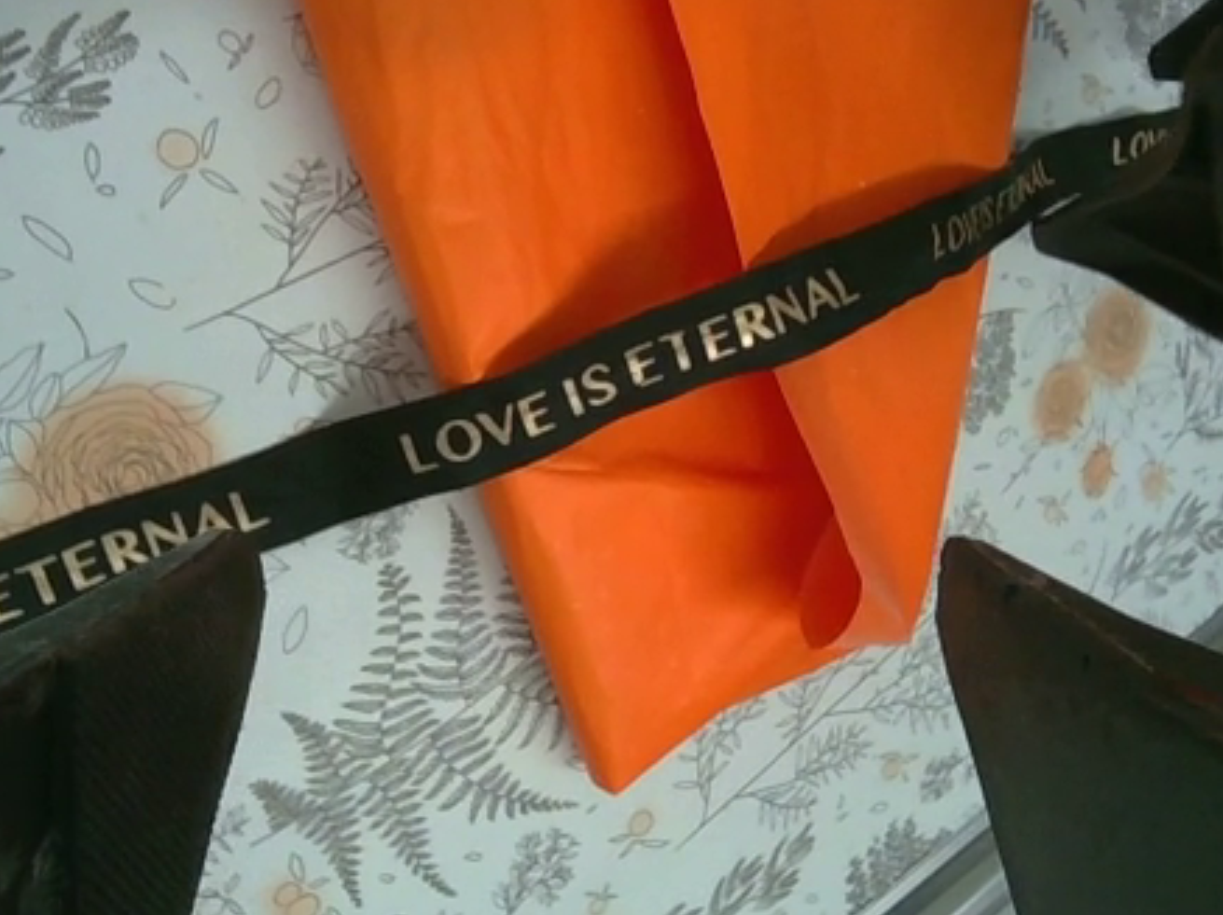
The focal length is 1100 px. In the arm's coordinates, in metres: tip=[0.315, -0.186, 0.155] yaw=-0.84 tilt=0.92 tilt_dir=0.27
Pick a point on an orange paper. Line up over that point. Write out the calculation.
Orange paper: at (611, 88)
Where the gripper would land: (314, 457)
Gap right in the picture ≈ 0.060 m
Gap up in the picture ≈ 0.088 m
Picture right, in the arm's axes = (cos(yaw), sin(yaw)) = (cos(-0.84), sin(-0.84)) = (0.667, -0.745)
Picture up, in the arm's axes = (-sin(yaw), cos(yaw)) = (0.745, 0.667)
Move = gap right × picture right + gap up × picture up = 0.060 × (0.667, -0.745) + 0.088 × (0.745, 0.667) = (0.106, 0.014) m
New position = tip + move = (0.315, -0.186) + (0.106, 0.014) = (0.421, -0.172) m
Length of the move = √(0.106² + 0.014²) = 0.107 m
Already lined up (within 0.02 m)? 0.107 ≥ 0.02, so no
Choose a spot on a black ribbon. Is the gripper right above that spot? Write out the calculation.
Black ribbon: at (793, 306)
Where the gripper would land: (314, 457)
Gap right in the picture ≈ 0.106 m
Gap up in the picture ≈ 0.037 m
Picture right, in the arm's axes = (cos(yaw), sin(yaw)) = (cos(-0.84), sin(-0.84)) = (0.667, -0.745)
Picture up, in the arm's axes = (-sin(yaw), cos(yaw)) = (0.745, 0.667)
Move = gap right × picture right + gap up × picture up = 0.106 × (0.667, -0.745) + 0.037 × (0.745, 0.667) = (0.098, -0.054) m
New position = tip + move = (0.315, -0.186) + (0.098, -0.054) = (0.413, -0.240) m
Length of the move = √(0.098² + (-0.054)²) = 0.112 m
Lined up (within 0.02 m)? 0.112 ≥ 0.02, so no
